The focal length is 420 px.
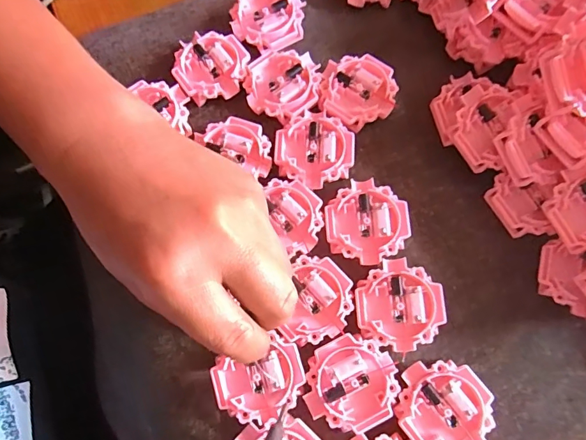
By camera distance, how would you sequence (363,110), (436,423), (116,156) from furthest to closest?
(363,110) → (436,423) → (116,156)

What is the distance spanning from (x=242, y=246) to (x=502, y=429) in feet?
0.639

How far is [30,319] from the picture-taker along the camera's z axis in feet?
1.017

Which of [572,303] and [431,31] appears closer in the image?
[572,303]

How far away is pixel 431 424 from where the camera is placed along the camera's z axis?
23.1 cm

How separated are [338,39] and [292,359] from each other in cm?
24.0

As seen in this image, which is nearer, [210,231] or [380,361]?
[210,231]

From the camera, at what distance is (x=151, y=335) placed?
0.262m

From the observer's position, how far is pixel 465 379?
232 mm

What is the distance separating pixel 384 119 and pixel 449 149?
50 mm

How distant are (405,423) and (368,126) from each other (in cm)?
19.6

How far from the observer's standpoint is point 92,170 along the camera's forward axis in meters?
0.182

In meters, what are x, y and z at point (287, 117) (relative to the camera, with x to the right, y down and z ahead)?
(-0.003, -0.070, 0.296)

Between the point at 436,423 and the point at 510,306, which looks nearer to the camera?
the point at 436,423

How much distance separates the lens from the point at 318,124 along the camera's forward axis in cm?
28.7

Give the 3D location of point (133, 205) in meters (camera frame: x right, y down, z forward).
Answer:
(-0.064, -0.005, 0.170)

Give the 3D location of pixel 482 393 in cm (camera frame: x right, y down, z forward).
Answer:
(11.0, 10.0, 23.1)

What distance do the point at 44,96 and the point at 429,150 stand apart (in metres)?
0.231

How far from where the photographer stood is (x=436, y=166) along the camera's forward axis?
29.2 centimetres

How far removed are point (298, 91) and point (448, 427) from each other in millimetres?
235

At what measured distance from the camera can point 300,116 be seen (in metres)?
0.293

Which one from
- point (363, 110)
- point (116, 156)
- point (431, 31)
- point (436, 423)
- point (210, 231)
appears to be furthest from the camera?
point (431, 31)

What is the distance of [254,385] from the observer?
0.236m
